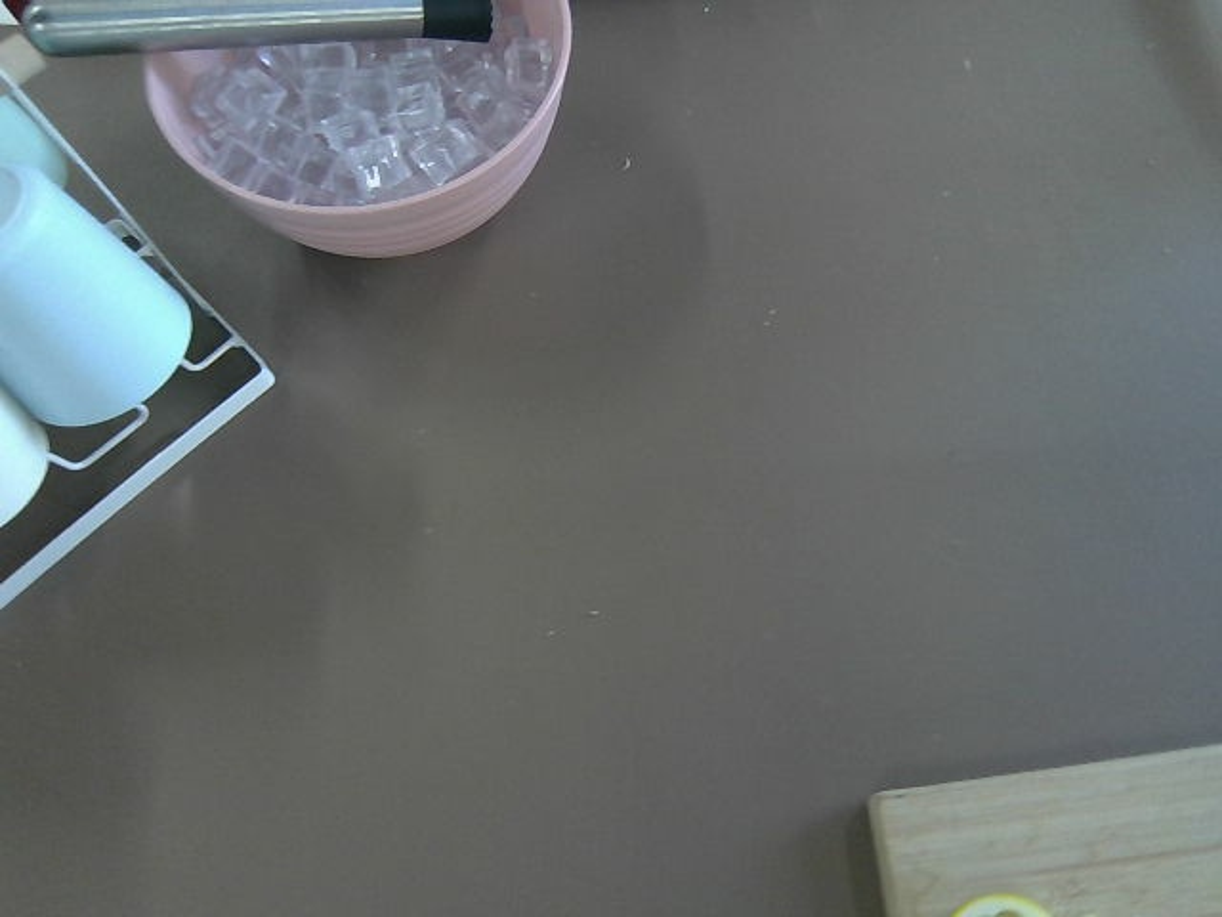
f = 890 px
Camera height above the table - 0.417 m
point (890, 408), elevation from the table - 0.000 m
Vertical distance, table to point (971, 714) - 0.000 m
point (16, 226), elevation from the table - 0.156 m
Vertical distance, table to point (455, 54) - 0.057 m
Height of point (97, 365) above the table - 0.107 m
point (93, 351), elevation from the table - 0.112 m
